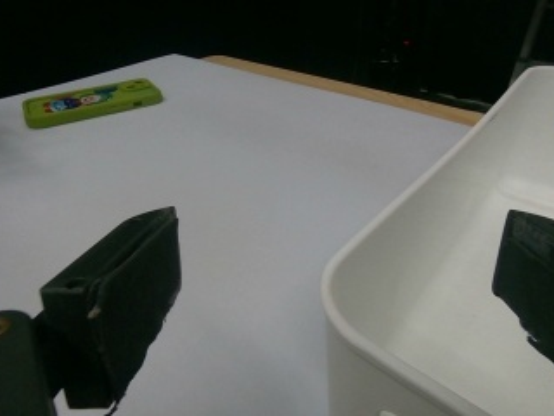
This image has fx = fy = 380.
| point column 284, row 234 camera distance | 26.5 cm |
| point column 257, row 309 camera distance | 21.5 cm |
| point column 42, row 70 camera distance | 100.8 cm |
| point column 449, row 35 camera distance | 196.5 cm |
